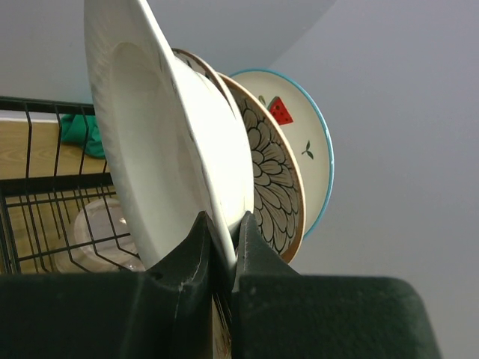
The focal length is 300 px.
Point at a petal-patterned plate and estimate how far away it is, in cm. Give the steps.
Position in the image: (273, 176)
Opposite edges: (252, 95), (293, 257)
Size in pixels = √((293 - 252)² + (257 - 95)²) = 167 px
True size ≈ 13.3 cm
Depth = focal length × true size / size in pixels = 300 × 13.3 / 167 = 23.9 cm
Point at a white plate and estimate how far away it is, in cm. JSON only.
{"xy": [150, 134], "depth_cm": 21.9}
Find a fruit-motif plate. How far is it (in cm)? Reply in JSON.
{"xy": [306, 137], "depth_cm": 28.9}
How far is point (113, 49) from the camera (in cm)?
16.7
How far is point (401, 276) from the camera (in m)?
0.515
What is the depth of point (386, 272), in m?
0.532
